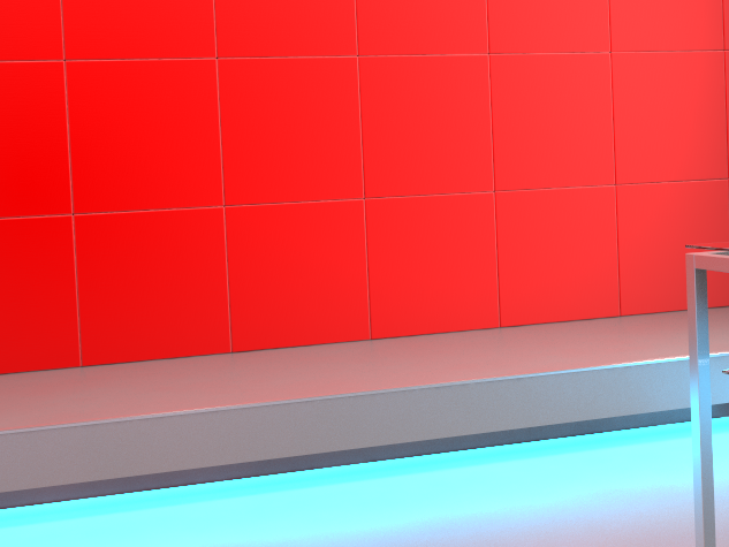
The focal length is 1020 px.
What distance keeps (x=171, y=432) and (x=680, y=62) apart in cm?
248

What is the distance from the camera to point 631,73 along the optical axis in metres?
3.88

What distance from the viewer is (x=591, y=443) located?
123 inches

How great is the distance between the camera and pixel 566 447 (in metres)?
3.10

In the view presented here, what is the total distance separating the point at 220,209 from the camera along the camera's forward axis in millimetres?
3424

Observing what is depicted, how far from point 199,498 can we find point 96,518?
0.28 m

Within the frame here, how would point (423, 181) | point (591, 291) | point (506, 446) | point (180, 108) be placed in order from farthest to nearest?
point (591, 291)
point (423, 181)
point (180, 108)
point (506, 446)

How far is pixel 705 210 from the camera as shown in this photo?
4032mm

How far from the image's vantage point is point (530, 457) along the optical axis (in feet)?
9.87

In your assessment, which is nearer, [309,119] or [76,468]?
[76,468]

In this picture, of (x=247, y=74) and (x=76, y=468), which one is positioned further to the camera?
(x=247, y=74)

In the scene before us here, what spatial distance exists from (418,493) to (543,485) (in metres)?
0.33

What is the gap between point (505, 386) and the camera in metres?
2.92

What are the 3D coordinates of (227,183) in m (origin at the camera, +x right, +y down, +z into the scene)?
(-0.46, -0.30, 3.42)

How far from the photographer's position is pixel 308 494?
274 cm

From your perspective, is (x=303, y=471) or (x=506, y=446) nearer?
(x=303, y=471)

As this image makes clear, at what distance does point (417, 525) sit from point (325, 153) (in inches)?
58.3

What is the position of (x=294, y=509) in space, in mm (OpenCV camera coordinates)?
(-179, 596, 2620)

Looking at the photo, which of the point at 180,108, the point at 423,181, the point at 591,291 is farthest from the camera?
the point at 591,291

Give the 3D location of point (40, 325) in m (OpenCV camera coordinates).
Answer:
(-1.05, 0.17, 3.27)

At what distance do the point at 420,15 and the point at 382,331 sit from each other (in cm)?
113

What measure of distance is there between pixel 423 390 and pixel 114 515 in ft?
2.89

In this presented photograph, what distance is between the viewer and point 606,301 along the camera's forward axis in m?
3.92
